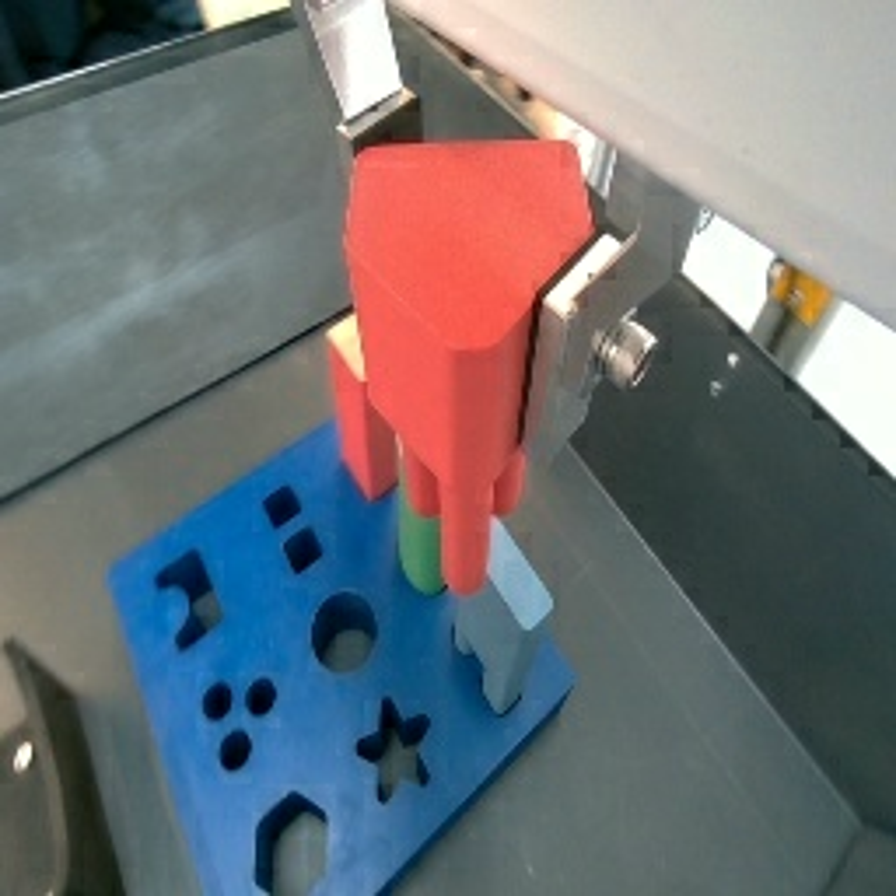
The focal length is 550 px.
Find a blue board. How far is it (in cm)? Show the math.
Location: (232, 617)
Edge pixels: (152, 544), (441, 829)
Size in pixels = sqrt((441 - 152)^2 + (829 - 544)^2) = 406 px
Actual size: about 24.2 cm
Distance = focal length * actual size / size in pixels = 550 * 24.2 / 406 = 32.8 cm
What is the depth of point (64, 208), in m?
0.453
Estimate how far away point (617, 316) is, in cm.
11.0
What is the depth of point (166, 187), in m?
0.482
